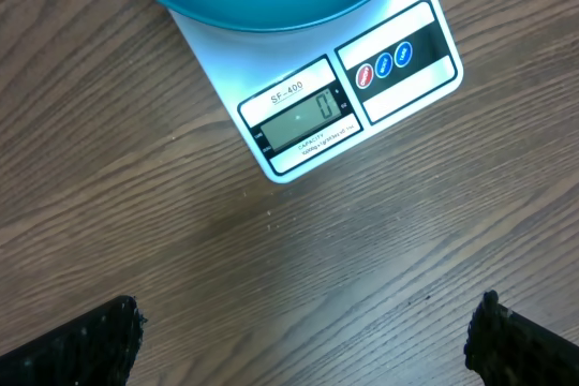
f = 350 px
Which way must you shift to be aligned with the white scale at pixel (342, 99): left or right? right
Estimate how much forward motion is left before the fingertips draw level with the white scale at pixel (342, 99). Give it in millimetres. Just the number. 165
